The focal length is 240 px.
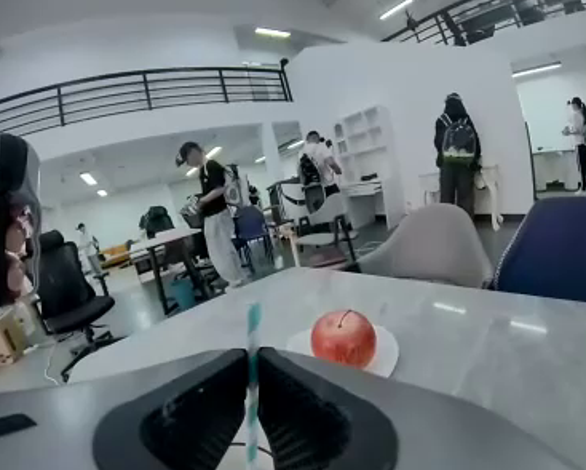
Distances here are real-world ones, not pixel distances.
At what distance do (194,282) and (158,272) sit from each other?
37.1 cm

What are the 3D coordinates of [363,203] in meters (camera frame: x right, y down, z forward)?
(1.215, -0.529, 4.135)

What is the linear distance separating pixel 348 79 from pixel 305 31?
2.856m

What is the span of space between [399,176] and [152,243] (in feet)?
11.516

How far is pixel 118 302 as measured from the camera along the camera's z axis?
2663 mm

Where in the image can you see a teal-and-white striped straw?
(253,411)

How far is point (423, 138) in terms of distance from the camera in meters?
3.144

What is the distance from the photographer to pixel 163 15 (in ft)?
10.694

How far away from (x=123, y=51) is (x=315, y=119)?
151.36 inches

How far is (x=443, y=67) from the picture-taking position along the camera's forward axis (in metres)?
2.604

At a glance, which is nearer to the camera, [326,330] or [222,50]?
[326,330]

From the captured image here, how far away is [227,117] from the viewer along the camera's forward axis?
409.6 cm

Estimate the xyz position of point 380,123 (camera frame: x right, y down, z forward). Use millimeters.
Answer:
(1363, -1659, 3439)

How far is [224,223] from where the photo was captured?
86.58 inches

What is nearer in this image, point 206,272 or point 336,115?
point 206,272

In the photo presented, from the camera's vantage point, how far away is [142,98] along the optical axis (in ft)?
10.809

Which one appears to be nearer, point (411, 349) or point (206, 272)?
point (411, 349)

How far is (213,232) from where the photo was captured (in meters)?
2.174
